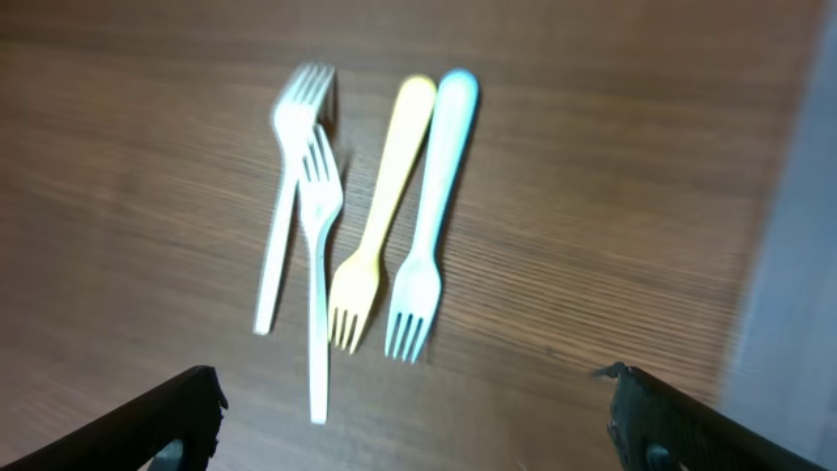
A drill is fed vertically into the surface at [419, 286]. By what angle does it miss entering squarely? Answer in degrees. 4°
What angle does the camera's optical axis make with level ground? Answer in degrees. 76°
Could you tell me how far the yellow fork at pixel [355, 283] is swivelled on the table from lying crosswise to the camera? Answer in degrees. 73°
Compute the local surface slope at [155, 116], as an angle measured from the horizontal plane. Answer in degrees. 0°
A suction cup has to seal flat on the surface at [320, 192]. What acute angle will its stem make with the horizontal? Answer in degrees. 85°
